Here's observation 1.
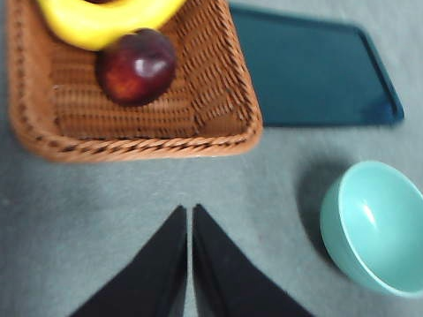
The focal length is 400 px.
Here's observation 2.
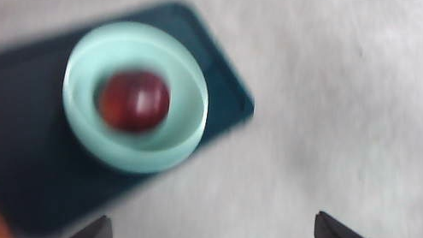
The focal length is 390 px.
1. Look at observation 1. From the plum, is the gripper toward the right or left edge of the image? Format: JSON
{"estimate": "right"}
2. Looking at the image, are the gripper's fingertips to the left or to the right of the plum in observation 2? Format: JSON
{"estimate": "right"}
